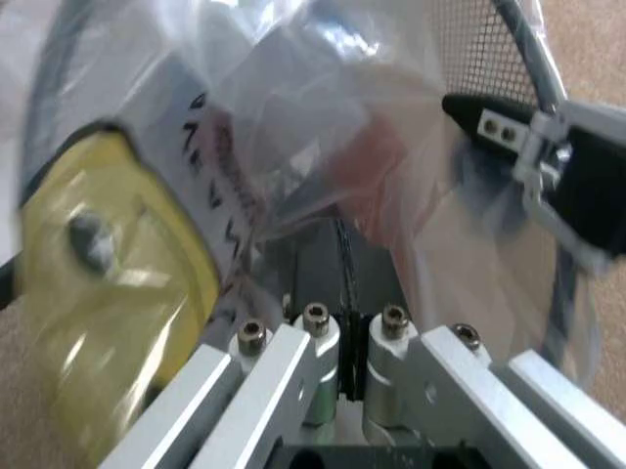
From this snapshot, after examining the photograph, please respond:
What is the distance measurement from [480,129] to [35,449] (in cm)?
56.0

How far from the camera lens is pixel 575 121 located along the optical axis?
0.12m

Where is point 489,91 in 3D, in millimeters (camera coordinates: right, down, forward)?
(103, -63, 181)

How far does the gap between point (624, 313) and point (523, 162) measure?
46.5 cm

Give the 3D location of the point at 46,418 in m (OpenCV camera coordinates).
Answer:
(-0.345, 0.178, 0.416)

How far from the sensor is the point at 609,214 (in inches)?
4.40

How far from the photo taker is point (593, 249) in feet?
0.38

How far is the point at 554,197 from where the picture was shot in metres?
0.13

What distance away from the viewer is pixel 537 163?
0.445 ft

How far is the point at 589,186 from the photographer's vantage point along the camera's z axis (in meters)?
0.12

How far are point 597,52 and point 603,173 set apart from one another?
0.65 m

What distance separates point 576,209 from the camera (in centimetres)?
12.1

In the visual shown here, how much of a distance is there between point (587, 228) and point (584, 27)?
2.229ft

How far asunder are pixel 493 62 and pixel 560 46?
566 millimetres

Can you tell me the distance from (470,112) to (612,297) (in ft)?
1.45

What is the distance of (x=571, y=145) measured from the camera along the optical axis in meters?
0.12

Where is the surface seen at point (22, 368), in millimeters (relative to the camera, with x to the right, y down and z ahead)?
(-391, 134, 433)

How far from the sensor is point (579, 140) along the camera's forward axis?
0.390 feet
